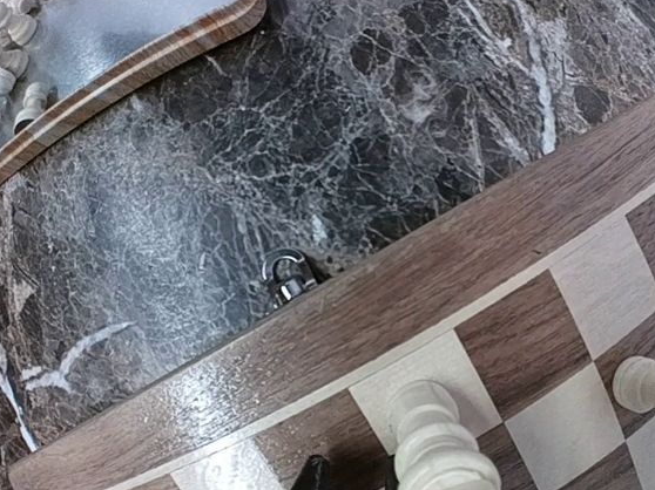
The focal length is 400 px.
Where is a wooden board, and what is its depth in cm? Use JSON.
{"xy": [608, 232], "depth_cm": 9.8}
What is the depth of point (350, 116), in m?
0.128
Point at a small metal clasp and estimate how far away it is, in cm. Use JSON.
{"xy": [288, 287], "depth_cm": 11.2}
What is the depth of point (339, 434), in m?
0.099
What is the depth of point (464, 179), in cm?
12.6
